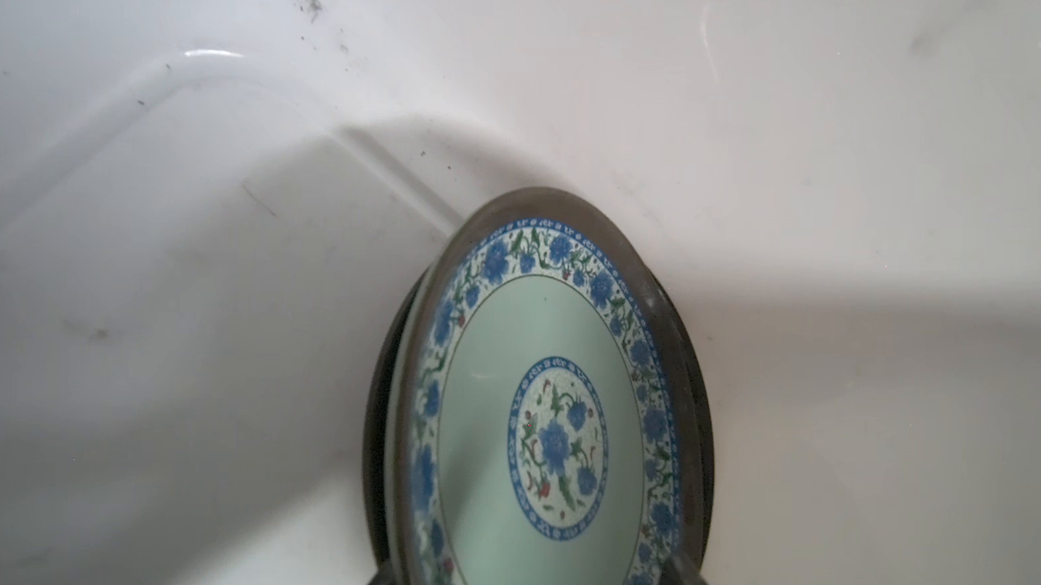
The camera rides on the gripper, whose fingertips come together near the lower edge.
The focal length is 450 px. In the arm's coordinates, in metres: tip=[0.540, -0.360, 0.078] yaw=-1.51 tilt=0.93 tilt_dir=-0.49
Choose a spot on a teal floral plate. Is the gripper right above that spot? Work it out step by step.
Teal floral plate: pixel (547, 496)
Where the gripper would land: (457, 552)
Offset right in the image ~ 0.032 m
Offset up in the image ~ 0.011 m
Image right, in the arm's axes = (cos(yaw), sin(yaw)) = (cos(-1.51), sin(-1.51)) = (0.061, -0.998)
Image up, in the arm's axes = (-sin(yaw), cos(yaw)) = (0.998, 0.061)
Move = offset right * image right + offset up * image up = 0.032 * (0.061, -0.998) + 0.011 * (0.998, 0.061) = (0.013, -0.031) m
New position = tip + move = (0.540, -0.360) + (0.013, -0.031) = (0.553, -0.391) m
Distance to move = sqrt(0.013**2 + (-0.031)**2) = 0.034 m
Lined up (within 0.02 m)? 0.034 >= 0.02, so no
